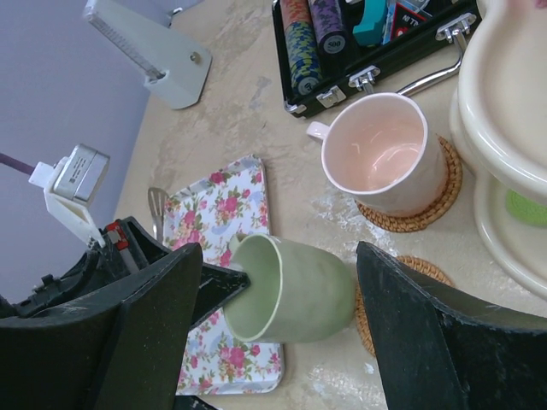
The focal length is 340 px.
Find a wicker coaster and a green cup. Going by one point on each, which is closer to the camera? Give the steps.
Wicker coaster: at (394, 224), depth ≈ 33.1 cm
Green cup: at (299, 299), depth ≈ 24.9 cm
Compare the depths: 24.9 < 33.1
Closer to the camera: green cup
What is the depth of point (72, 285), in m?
0.227
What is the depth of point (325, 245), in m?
0.376
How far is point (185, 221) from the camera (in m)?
0.536
